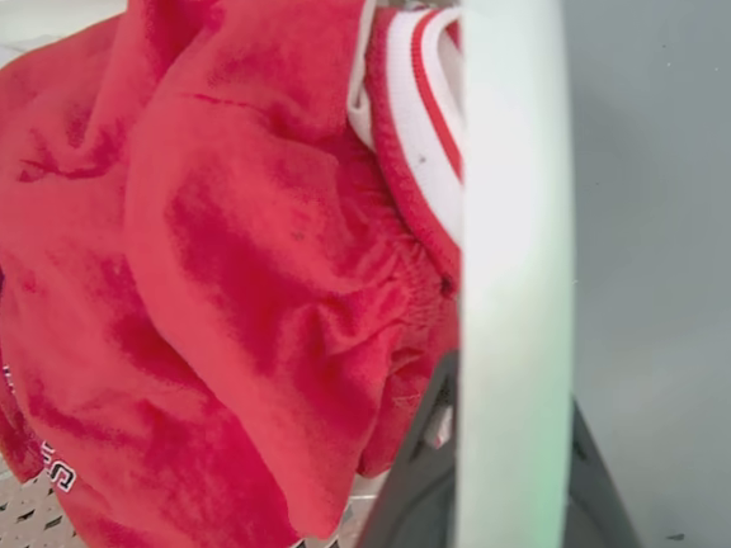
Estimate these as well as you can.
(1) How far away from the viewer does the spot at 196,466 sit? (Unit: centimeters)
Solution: 20.4
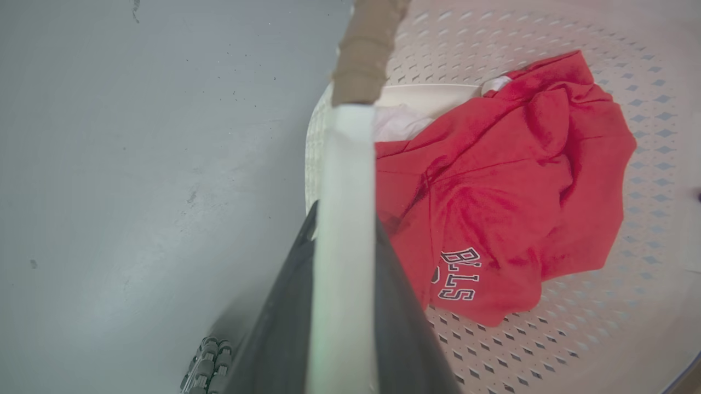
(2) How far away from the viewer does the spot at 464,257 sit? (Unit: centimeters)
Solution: 21.1
